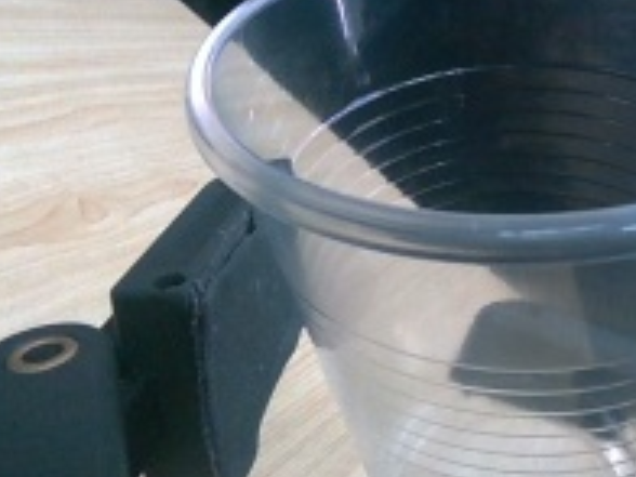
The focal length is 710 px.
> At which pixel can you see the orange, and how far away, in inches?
The camera can't see the orange from here.
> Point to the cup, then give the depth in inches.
[533, 128], 5 inches
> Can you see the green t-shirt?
no
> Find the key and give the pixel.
I can't find the key in this picture.
